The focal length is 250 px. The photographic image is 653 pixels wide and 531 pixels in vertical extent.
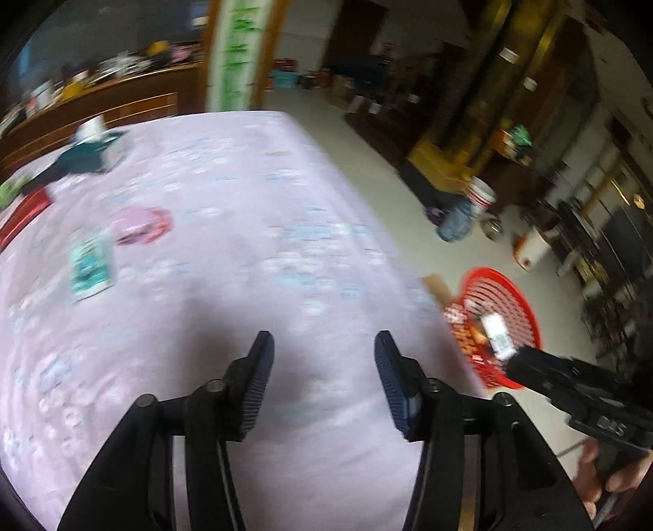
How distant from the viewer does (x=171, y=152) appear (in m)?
0.386

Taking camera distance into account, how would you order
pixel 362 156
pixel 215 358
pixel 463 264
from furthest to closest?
pixel 362 156, pixel 463 264, pixel 215 358

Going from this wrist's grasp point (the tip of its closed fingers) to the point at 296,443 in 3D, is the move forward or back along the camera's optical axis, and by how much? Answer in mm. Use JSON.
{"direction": "forward", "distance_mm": 55}

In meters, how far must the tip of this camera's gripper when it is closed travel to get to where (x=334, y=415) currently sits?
0.128

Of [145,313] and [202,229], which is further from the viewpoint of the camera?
[202,229]

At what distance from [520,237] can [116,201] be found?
347.0 cm

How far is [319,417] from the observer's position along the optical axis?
20.5 centimetres

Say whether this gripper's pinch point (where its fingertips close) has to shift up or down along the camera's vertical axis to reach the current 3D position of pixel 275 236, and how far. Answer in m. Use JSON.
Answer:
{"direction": "up", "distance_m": 0.081}

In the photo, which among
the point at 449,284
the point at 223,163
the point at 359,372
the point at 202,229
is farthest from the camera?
the point at 449,284

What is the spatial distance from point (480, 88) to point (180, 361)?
2.118 meters

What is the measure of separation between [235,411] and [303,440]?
16.0 cm

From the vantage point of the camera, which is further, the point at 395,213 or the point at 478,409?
the point at 395,213

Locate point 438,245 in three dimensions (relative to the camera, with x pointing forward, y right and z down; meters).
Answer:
(1.706, 0.827, -0.196)

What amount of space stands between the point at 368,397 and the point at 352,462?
69 mm

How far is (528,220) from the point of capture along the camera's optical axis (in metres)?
2.820

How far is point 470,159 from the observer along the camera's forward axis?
1653 millimetres

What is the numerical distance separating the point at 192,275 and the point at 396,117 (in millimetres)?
3125

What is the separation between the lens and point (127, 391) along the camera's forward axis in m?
0.163

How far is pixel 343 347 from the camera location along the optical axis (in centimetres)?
25.4

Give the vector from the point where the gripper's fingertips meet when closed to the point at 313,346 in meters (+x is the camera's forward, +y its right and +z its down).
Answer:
(0.117, -0.012, 0.040)

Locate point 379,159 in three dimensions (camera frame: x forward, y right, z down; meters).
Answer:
(2.289, 0.539, -1.119)

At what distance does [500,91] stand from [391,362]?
2.036 meters

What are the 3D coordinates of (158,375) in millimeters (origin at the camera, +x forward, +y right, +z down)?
(185, -158, 97)

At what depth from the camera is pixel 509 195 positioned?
215.2cm

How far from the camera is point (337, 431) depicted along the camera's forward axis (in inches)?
7.90

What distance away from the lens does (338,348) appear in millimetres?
253

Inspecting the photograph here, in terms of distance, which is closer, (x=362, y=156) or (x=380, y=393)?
(x=380, y=393)
